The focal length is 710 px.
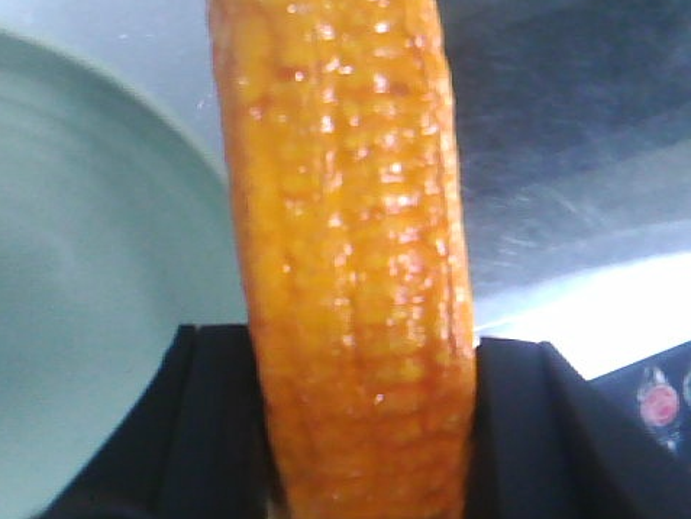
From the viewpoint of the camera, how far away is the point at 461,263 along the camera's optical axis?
9.6 cm

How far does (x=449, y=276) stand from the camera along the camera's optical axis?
0.094 m

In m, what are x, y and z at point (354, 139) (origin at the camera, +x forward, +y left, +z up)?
(0.090, -0.001, 0.015)

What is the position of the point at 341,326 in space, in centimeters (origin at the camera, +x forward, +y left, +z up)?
(9.0, 0.1, -0.8)

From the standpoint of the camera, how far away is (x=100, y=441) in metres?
0.190

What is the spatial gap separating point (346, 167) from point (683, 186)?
140 mm

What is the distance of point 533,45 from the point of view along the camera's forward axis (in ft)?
0.601

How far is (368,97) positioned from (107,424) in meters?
0.135

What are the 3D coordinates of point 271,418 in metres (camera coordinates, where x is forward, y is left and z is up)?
(0.094, 0.010, -0.020)

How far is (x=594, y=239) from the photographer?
0.613 ft

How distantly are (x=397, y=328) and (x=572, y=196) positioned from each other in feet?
0.366

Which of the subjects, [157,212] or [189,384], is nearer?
[189,384]

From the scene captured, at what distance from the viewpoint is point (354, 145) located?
3.53 inches

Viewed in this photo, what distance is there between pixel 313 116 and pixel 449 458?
1.89 inches

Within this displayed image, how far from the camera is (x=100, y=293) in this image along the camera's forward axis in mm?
190

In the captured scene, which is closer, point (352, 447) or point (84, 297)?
point (352, 447)

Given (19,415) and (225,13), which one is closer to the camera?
(225,13)

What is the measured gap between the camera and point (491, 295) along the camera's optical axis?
0.592 feet

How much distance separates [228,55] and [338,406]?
0.047 m

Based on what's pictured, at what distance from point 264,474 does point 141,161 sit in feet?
0.361

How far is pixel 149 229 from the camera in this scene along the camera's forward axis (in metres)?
0.189
